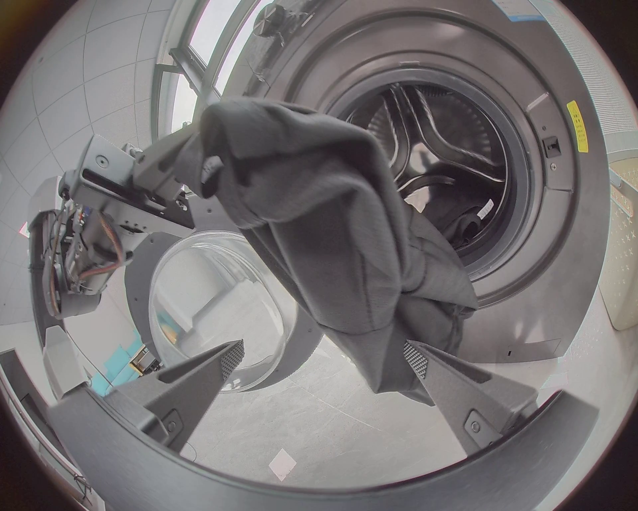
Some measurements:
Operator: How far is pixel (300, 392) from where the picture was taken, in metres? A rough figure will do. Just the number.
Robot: 0.54
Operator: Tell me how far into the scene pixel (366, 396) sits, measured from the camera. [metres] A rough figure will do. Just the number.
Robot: 0.41
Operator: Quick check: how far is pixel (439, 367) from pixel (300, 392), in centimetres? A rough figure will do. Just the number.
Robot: 68
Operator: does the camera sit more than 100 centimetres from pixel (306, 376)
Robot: Nope
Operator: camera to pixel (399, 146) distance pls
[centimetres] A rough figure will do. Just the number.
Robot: 38
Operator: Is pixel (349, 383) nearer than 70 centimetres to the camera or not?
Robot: Yep
